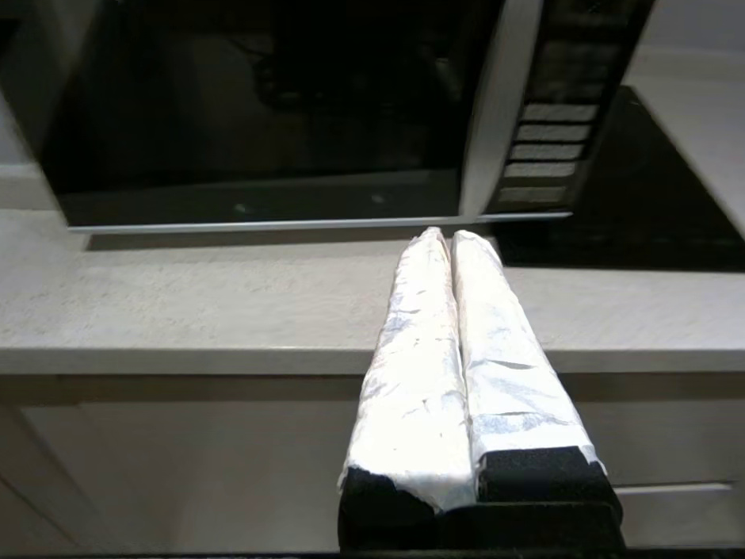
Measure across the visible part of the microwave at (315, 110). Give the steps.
True size ≈ 48.5 cm
Opposite edges: (10, 110), (607, 110)
Apparent size = 607 − 10 = 597 px
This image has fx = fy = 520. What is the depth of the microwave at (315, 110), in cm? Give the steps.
Depth = focal length × true size / apparent size = 520 × 48.5 / 597 = 42.2 cm
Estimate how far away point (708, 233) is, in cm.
59.1
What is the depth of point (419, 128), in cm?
44.0
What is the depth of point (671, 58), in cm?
87.6
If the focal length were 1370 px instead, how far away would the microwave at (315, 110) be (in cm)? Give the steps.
Depth = focal length × true size / apparent size = 1370 × 48.5 / 597 = 111.3 cm
